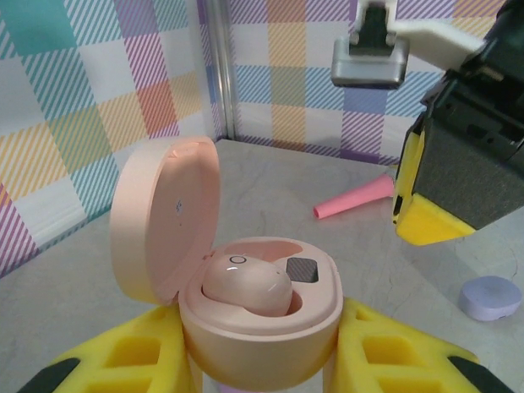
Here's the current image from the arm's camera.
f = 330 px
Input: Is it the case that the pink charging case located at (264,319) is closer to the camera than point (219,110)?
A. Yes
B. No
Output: A.
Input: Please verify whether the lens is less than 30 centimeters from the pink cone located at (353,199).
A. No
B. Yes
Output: A.
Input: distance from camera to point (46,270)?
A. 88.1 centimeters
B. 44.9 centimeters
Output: B.
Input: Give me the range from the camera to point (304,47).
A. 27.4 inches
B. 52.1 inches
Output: A.
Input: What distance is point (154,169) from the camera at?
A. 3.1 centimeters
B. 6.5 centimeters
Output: B.
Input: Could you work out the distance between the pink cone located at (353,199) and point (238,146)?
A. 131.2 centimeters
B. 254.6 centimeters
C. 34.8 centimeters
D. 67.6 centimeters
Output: C.
